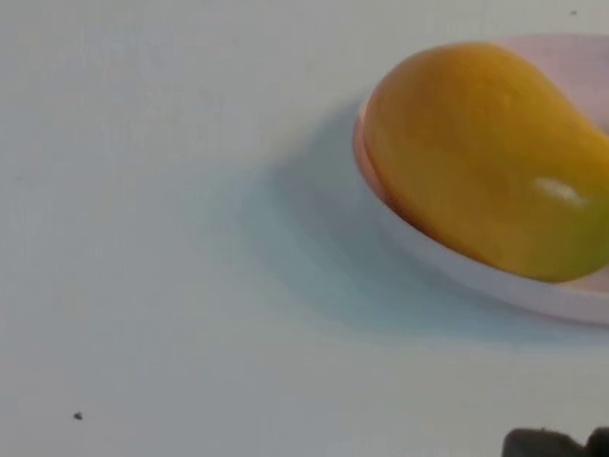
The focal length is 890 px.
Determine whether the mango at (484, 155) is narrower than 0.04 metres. nope
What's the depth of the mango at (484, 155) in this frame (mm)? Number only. 286
